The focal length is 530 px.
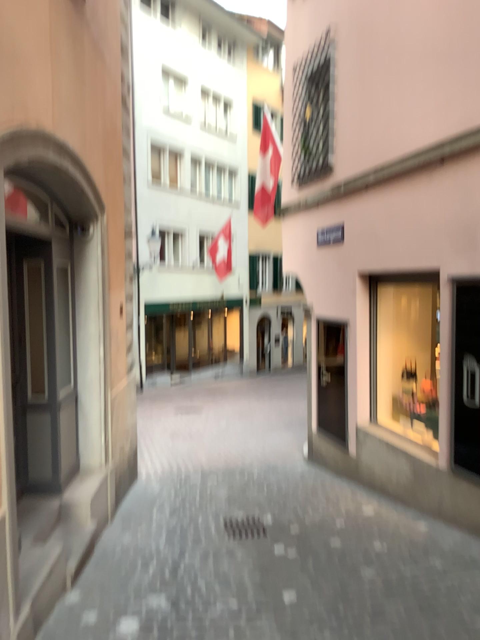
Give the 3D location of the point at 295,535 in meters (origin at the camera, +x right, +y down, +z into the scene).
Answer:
(0.48, 1.91, 4.69)

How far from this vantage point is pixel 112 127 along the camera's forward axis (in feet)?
16.2

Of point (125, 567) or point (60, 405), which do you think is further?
point (60, 405)

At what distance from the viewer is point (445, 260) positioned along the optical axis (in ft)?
14.9

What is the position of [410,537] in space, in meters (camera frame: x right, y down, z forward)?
(1.43, 1.86, 4.50)

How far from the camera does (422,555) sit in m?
4.12

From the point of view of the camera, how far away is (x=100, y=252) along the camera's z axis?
490 centimetres

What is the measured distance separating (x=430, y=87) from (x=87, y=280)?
3.46 meters

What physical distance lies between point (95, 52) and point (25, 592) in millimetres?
4038

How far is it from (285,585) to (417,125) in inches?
151

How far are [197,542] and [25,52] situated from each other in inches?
150

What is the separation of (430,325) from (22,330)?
3490 mm

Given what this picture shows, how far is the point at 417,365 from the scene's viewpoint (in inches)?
192

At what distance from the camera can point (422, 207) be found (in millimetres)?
4691

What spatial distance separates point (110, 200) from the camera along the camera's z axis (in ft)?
16.2

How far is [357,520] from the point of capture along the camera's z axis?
16.3 ft

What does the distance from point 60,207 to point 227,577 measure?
10.3 feet

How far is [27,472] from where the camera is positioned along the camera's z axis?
4328 millimetres

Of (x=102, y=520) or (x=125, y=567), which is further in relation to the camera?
(x=102, y=520)

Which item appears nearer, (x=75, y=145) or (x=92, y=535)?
(x=75, y=145)

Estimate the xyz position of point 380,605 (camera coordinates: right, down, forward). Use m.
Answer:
(0.88, 1.82, 3.37)
